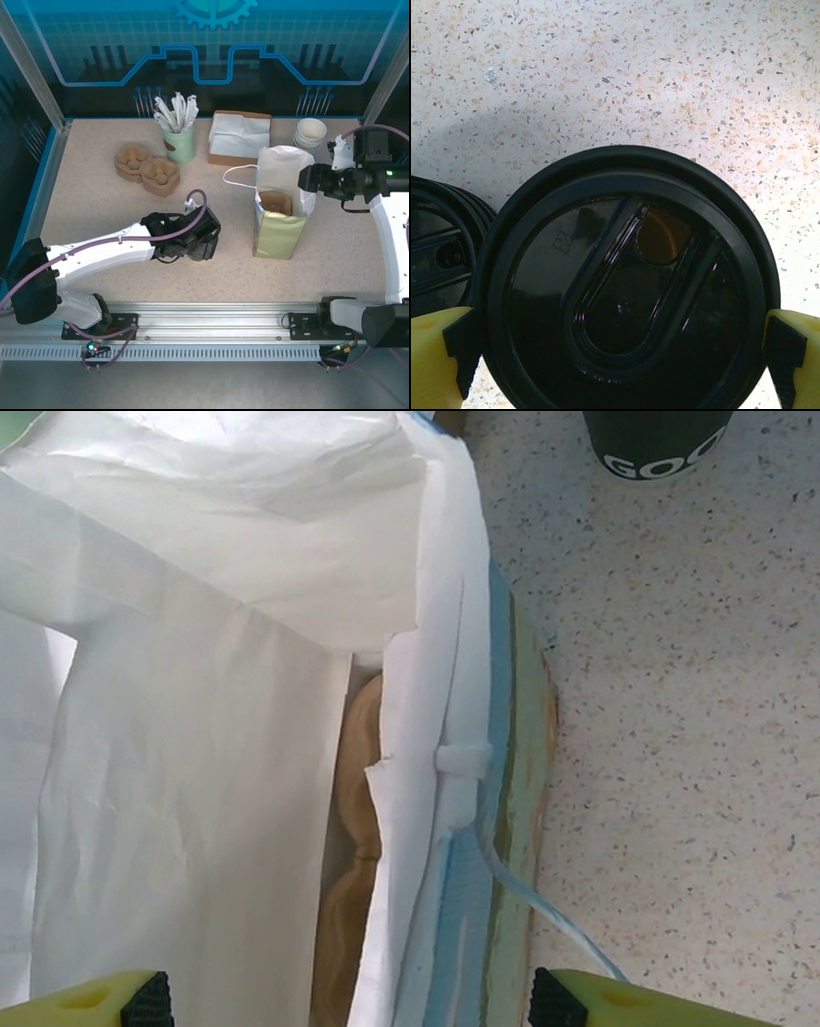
- what's the forward distance to the bag at (159, 742) from the fingertips along the approach axis
- 138 mm
- Before grasping the bag at (159, 742), should you move the gripper right?
- no
